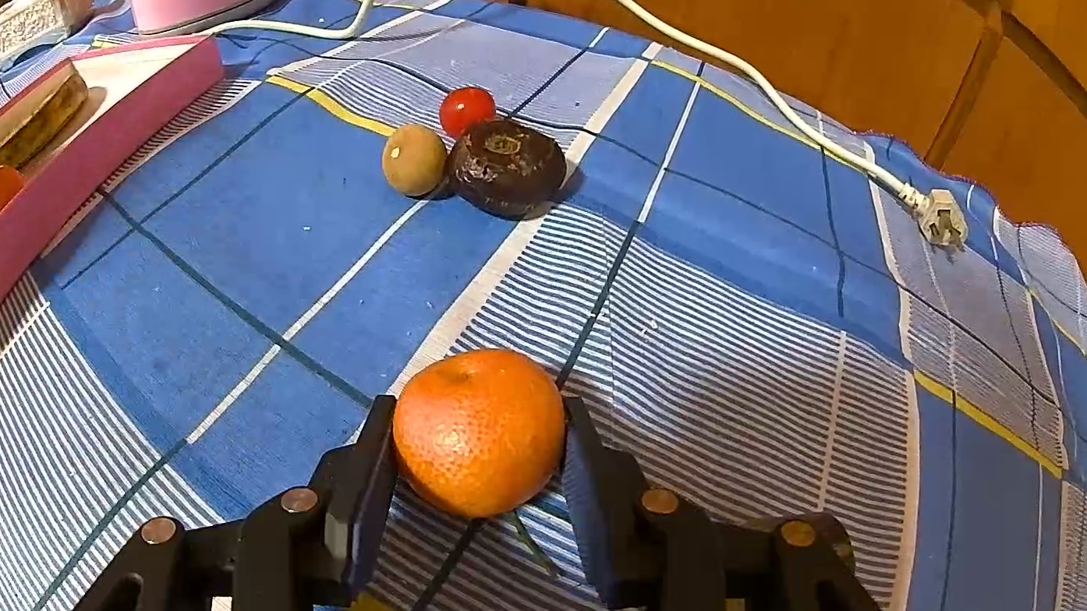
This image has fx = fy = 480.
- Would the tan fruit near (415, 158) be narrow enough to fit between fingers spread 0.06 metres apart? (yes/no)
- yes
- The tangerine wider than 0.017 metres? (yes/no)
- yes
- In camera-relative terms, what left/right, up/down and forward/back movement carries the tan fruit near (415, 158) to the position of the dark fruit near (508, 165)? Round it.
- 0.03 metres right, 0.00 metres down, 0.00 metres back
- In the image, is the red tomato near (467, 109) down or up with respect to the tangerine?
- up
